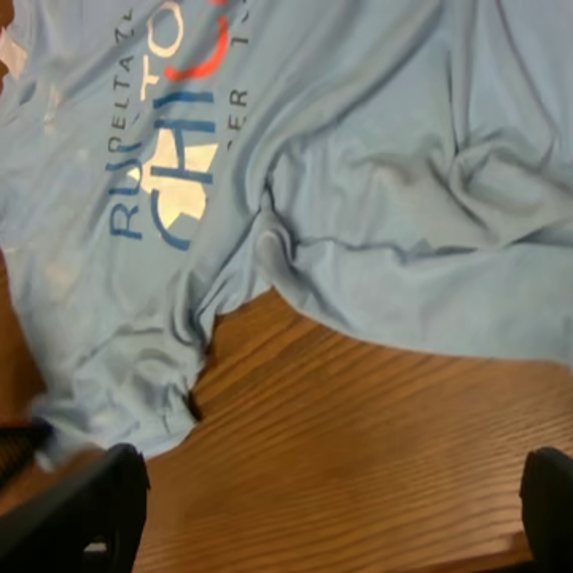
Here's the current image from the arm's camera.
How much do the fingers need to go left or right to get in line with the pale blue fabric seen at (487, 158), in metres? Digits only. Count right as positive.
0.086
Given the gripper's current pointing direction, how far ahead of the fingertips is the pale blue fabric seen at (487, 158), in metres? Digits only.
0.223
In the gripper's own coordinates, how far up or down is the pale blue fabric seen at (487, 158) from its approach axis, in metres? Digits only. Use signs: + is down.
-0.015
